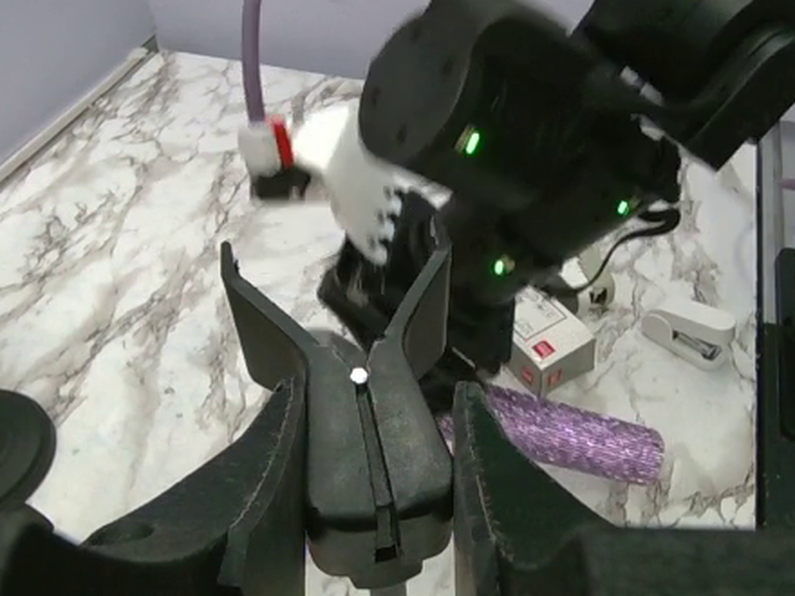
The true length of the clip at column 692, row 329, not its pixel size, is 6 centimeters.
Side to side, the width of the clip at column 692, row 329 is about 4 centimeters.
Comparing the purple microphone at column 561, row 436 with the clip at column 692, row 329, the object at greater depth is the clip.
